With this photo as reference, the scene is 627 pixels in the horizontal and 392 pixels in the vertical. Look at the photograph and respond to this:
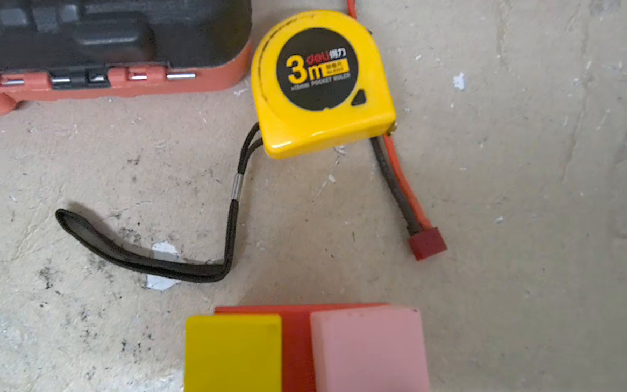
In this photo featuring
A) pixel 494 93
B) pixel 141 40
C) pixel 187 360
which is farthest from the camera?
pixel 494 93

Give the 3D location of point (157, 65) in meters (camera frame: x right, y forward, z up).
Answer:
(-0.066, 0.149, 0.051)

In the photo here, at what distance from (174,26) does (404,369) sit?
13.3 cm

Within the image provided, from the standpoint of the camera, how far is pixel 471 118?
192mm

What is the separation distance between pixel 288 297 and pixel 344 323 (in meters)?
0.062

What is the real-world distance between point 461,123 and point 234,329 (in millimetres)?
146

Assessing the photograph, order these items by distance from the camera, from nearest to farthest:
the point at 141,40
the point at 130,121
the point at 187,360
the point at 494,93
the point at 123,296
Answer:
the point at 187,360, the point at 141,40, the point at 123,296, the point at 130,121, the point at 494,93

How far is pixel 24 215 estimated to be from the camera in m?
0.159

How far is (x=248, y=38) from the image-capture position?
0.514 ft

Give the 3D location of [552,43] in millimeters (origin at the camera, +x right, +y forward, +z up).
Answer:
(117, 206, 70)

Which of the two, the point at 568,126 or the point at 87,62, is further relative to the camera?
the point at 568,126

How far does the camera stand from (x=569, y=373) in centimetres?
16.6

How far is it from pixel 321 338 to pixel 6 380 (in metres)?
0.150

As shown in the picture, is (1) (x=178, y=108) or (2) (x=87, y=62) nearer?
(2) (x=87, y=62)

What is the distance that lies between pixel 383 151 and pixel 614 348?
0.126m

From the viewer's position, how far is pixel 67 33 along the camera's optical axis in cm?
12.8

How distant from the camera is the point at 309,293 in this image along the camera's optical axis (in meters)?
0.163

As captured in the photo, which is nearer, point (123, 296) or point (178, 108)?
point (123, 296)

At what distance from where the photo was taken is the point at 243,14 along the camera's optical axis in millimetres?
148

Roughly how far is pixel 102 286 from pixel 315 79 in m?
0.130

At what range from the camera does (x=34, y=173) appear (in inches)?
6.49

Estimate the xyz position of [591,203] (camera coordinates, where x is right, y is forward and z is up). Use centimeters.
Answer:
(12.6, 18.6, -0.4)

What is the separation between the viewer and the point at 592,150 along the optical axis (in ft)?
0.633
